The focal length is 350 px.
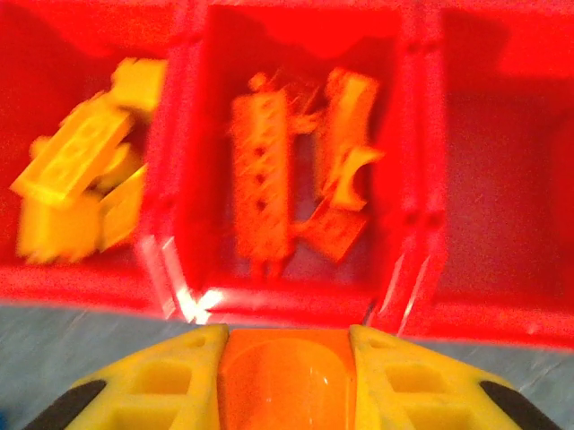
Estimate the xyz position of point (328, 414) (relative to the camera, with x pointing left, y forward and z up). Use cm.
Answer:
(-0.8, 7.6, -4.4)

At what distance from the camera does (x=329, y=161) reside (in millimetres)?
203

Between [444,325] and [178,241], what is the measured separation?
141 mm

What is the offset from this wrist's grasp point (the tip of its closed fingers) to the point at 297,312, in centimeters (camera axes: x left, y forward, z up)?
(-0.3, 9.6, -1.9)

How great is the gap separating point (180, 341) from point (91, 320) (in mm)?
191

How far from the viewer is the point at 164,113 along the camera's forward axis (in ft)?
0.570

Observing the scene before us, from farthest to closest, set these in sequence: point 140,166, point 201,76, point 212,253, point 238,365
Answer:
point 140,166, point 212,253, point 201,76, point 238,365

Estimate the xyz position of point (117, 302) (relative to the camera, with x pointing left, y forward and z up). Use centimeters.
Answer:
(9.8, 19.9, -5.2)

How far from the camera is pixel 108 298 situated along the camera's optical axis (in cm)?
19.8

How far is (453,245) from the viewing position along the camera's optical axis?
8.92 inches

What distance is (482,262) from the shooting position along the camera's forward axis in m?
0.223

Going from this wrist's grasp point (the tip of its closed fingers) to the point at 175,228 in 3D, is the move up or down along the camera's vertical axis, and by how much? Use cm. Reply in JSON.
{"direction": "up", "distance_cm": 2.7}

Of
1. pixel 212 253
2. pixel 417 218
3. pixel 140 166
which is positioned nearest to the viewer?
pixel 417 218

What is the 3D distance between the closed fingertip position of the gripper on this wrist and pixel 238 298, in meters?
0.099

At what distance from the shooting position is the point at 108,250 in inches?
9.05

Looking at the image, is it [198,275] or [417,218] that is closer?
[417,218]

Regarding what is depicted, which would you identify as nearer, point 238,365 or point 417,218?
point 238,365

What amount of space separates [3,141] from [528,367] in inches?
13.43

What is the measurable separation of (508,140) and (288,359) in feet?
0.767

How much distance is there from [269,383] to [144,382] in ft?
0.087

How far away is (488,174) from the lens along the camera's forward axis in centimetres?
23.4

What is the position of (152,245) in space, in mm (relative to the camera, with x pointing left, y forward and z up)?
(65, 163, -15)

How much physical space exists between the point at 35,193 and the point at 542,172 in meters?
0.313

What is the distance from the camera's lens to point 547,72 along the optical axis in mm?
215

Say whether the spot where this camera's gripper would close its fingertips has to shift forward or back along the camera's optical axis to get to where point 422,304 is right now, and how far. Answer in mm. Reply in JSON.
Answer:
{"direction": "forward", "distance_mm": 77}

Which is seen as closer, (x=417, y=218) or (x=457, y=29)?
(x=417, y=218)

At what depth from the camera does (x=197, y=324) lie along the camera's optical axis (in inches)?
8.95
